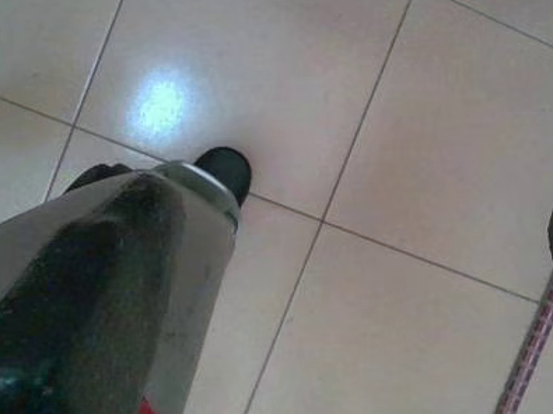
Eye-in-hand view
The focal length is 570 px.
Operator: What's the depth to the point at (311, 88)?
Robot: approximately 24.9 inches
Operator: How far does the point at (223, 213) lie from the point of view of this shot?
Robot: approximately 12.8 inches
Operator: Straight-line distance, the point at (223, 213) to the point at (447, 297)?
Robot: approximately 17.5 inches
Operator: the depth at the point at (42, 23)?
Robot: approximately 24.0 inches
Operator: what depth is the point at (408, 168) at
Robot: approximately 25.8 inches
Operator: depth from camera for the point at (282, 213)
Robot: approximately 26.0 inches
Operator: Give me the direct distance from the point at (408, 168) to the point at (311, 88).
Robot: approximately 5.8 inches
